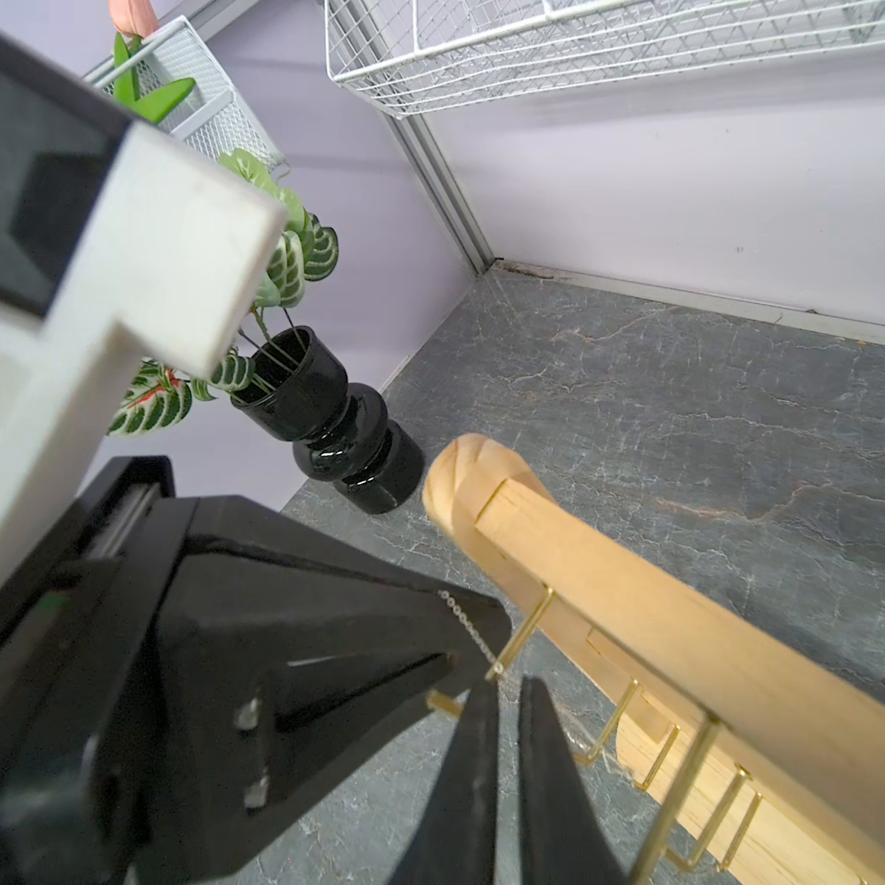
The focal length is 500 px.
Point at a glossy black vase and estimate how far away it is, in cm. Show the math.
Position in the image: (352, 450)
Opposite edges: (258, 352), (407, 498)
Apparent size = sqrt((407 - 258)^2 + (498 - 352)^2) = 209 px
True size ≈ 19.6 cm
Depth = focal length * true size / apparent size = 500 * 19.6 / 209 = 46.9 cm
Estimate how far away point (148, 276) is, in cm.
7.0
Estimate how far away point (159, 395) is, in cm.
35.4
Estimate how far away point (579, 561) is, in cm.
10.5
